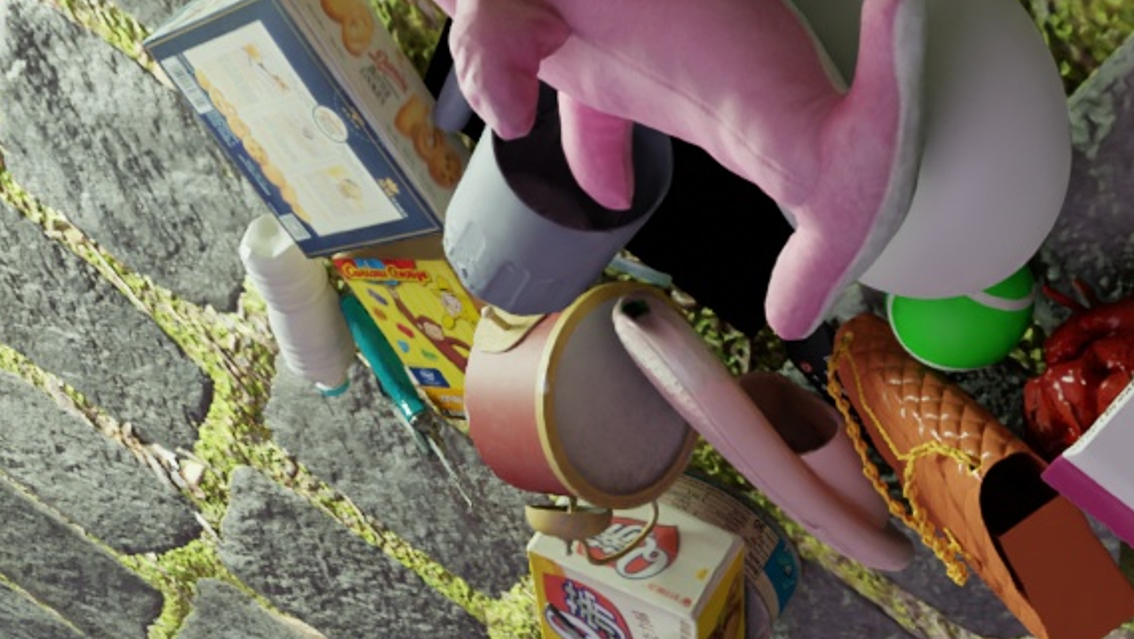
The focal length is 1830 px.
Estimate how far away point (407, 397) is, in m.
1.08
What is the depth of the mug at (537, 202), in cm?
84.3
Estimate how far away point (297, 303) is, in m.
1.08
